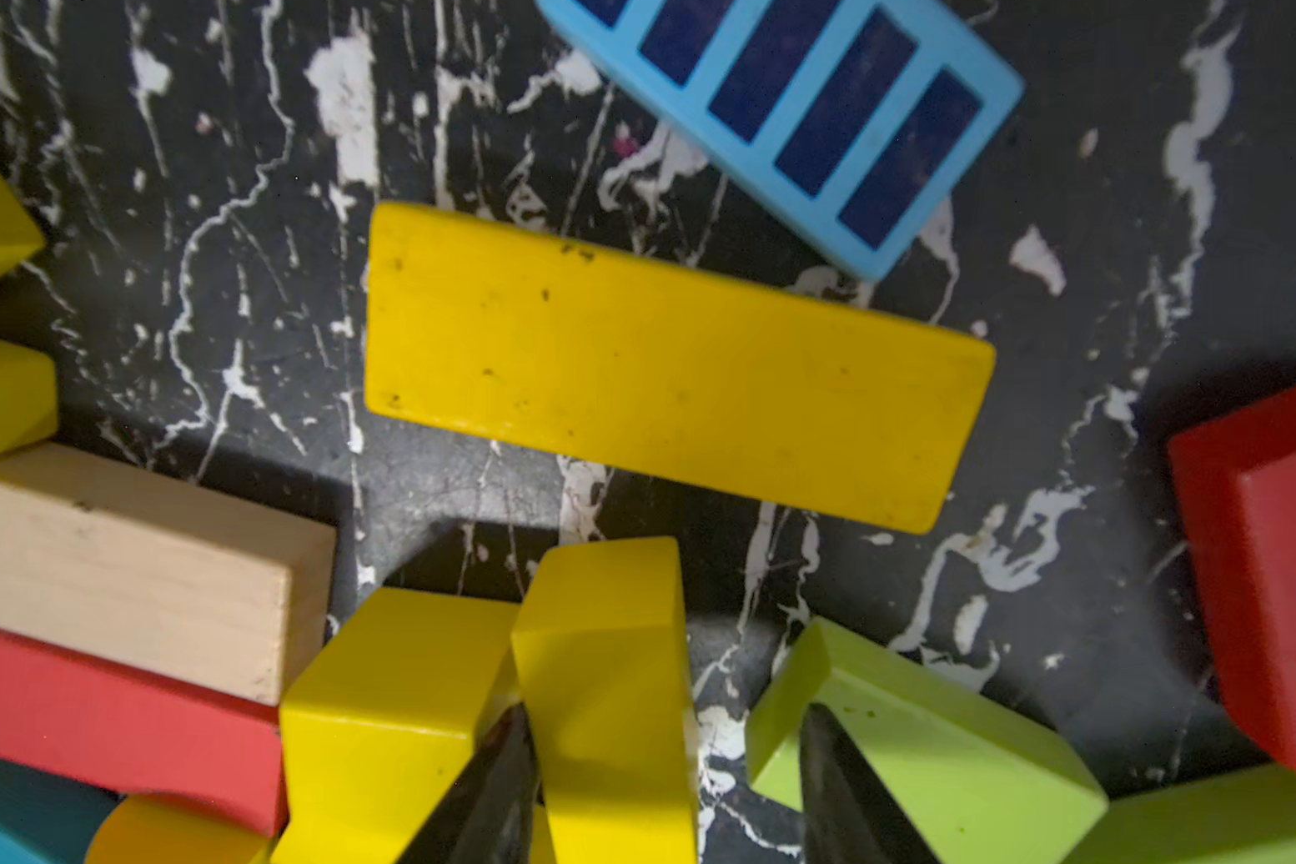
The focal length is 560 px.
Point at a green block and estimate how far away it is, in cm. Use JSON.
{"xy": [997, 791], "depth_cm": 10.2}
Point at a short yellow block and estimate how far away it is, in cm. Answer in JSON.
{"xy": [390, 708], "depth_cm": 8.5}
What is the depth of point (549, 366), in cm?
8.2
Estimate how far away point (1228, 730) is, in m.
0.115
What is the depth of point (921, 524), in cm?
8.8
